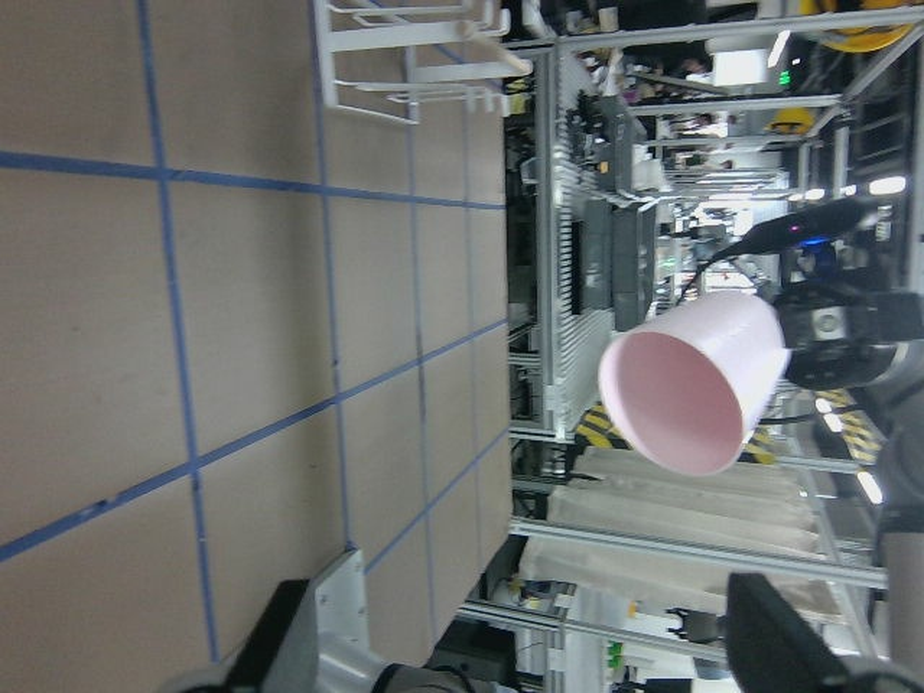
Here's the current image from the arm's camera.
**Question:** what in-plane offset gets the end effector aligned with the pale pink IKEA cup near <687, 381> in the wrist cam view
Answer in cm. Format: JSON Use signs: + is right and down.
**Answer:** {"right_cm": 12.6, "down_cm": -0.7}

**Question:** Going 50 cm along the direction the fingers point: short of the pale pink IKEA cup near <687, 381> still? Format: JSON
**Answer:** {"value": false}

